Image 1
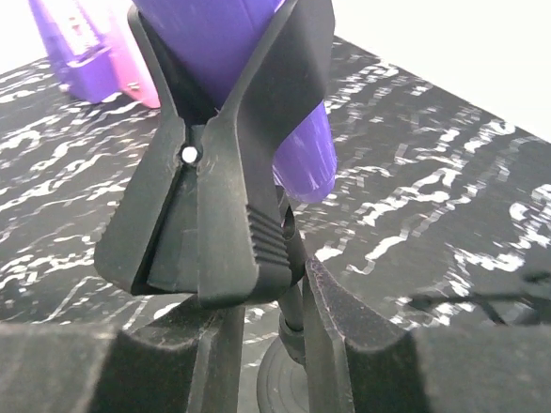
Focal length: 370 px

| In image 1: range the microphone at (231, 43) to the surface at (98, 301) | 39.4 centimeters |
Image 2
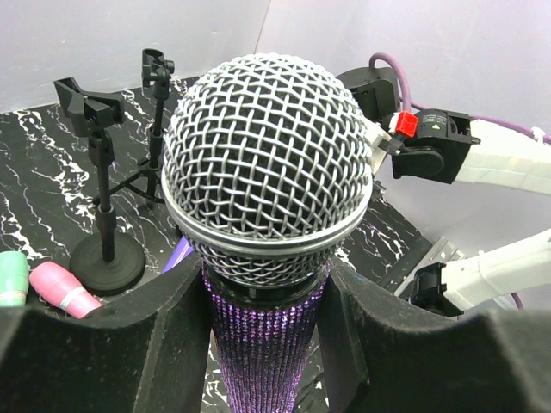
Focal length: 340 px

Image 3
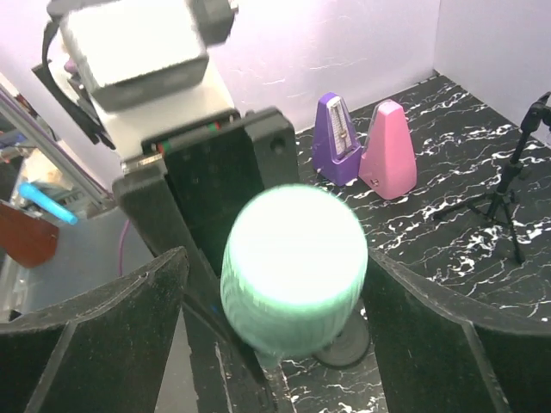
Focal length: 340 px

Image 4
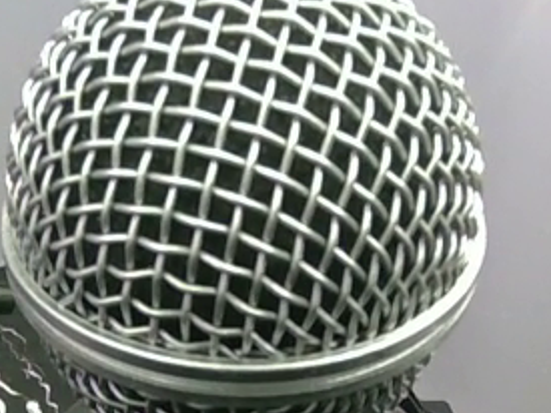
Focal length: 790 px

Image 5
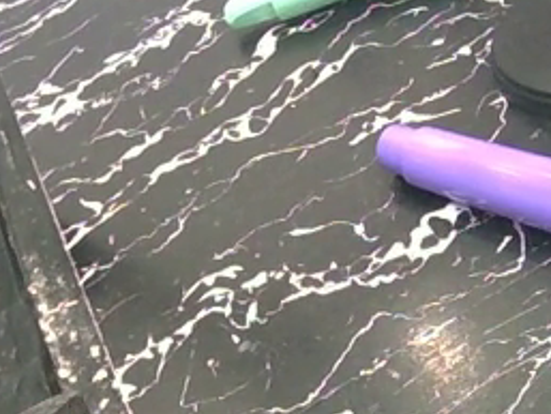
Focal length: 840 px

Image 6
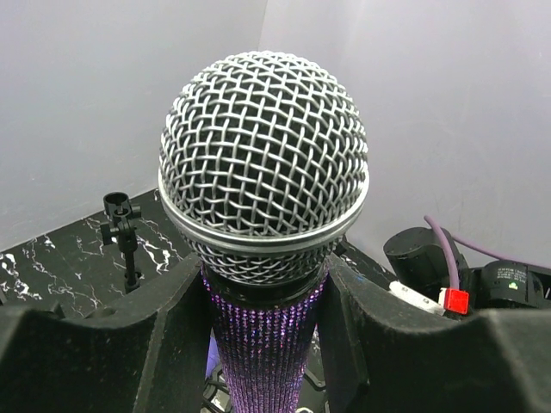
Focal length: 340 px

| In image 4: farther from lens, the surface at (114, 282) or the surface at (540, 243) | The surface at (540, 243) |
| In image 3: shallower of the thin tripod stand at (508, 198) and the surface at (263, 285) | The surface at (263, 285) |
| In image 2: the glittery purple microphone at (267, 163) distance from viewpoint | 6.6 centimeters |
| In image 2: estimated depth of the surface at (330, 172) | 7.0 centimeters |
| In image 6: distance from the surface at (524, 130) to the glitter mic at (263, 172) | 60.7 centimeters |
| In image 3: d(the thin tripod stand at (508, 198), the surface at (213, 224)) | 60.1 centimeters |
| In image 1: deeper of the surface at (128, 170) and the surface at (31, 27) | The surface at (31, 27) |
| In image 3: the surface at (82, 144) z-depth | 83.6 centimeters |
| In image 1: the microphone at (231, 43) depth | 8.2 centimeters |
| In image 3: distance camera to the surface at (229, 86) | 84.8 centimeters |
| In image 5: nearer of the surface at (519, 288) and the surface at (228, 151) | The surface at (519, 288) |
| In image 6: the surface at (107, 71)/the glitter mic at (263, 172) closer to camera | The glitter mic at (263, 172) |
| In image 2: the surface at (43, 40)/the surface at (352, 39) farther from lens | The surface at (352, 39) |
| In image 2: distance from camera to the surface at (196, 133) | 7.0 centimeters |
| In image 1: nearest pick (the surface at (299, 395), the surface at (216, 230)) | The surface at (216, 230) |
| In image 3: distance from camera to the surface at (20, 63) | 68.4 centimeters |
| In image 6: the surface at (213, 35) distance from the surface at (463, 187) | 58.5 centimeters |
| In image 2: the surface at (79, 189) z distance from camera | 59.6 centimeters |
